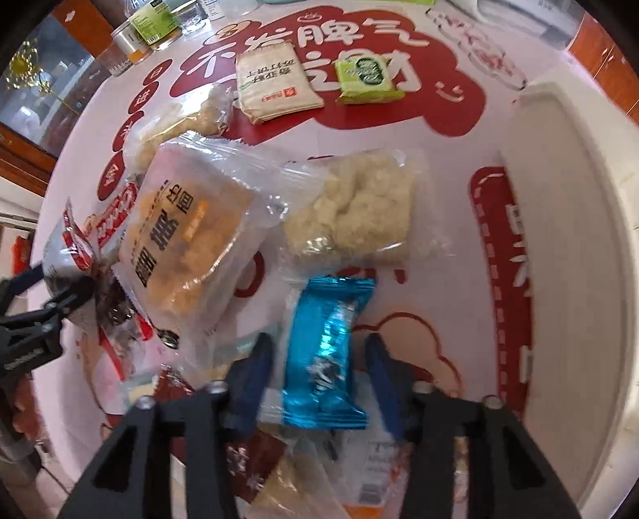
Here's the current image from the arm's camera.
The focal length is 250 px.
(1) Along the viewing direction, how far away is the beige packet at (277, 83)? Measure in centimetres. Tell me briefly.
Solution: About 16.2 centimetres.
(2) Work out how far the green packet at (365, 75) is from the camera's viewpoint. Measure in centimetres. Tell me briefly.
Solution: About 14.8 centimetres from the camera.
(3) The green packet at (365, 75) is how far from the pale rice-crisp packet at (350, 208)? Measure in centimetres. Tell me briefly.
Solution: Roughly 12.1 centimetres in a straight line.
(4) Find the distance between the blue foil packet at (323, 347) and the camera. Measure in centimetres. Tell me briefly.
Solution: Estimated at 10.1 centimetres.
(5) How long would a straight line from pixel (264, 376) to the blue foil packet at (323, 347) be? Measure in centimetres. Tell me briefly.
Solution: My estimate is 2.8 centimetres.
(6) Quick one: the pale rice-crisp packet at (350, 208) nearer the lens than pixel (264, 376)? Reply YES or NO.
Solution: NO
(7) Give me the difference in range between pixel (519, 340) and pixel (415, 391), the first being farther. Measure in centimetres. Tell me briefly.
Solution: Close to 3.9 centimetres.
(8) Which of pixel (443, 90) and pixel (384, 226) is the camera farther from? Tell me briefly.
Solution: pixel (443, 90)
